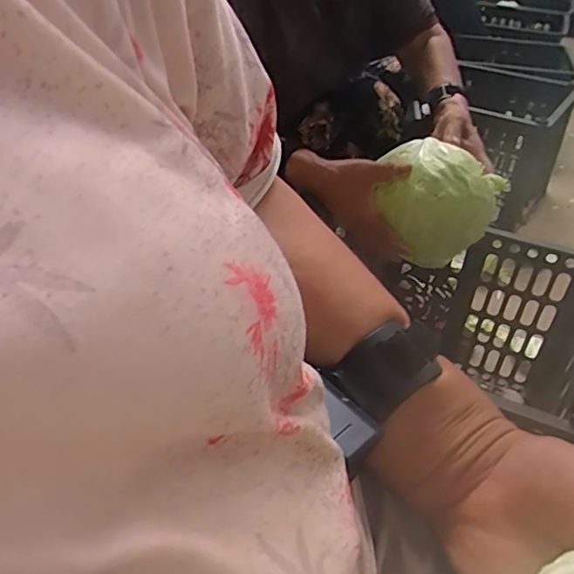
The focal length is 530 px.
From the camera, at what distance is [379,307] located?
0.892 feet

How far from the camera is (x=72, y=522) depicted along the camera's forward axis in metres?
0.103

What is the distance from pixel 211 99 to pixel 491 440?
0.202m

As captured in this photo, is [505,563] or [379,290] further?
[379,290]

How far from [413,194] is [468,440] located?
1.416 ft

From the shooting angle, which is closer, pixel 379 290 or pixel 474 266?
pixel 379 290

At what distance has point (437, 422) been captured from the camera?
0.837 ft

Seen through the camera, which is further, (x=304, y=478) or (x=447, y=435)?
(x=447, y=435)

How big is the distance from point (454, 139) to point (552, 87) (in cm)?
137.0

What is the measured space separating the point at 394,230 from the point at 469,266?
0.259 meters

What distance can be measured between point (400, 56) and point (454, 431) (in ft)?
3.236

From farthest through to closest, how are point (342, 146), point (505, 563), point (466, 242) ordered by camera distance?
point (342, 146) > point (466, 242) > point (505, 563)

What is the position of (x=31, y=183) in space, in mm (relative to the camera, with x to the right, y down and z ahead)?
(-47, -19, 97)

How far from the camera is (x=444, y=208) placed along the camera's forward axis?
639 mm

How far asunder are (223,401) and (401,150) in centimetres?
61.4

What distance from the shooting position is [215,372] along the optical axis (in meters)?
0.123

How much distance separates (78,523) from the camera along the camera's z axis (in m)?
0.104

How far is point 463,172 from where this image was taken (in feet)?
2.105

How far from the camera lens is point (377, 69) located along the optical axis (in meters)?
1.209

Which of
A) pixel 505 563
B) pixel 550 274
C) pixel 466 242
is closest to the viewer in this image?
pixel 505 563

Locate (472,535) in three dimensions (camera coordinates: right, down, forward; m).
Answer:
(0.083, 0.111, 0.237)

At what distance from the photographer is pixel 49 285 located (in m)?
0.092

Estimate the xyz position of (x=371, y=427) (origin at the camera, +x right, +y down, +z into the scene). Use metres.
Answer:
(0.037, 0.062, 0.234)
